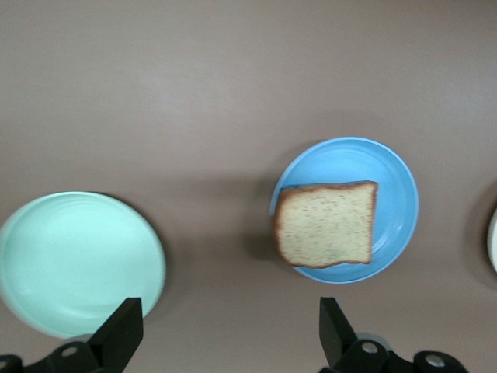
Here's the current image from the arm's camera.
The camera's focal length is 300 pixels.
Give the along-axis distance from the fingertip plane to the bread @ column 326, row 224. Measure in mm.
about 226 millimetres
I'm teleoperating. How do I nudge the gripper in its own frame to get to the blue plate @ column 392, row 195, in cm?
20.5 centimetres right, 3.3 centimetres up and 25.4 centimetres forward
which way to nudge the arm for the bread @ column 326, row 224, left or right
right
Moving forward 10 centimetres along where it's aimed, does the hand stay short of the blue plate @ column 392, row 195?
yes
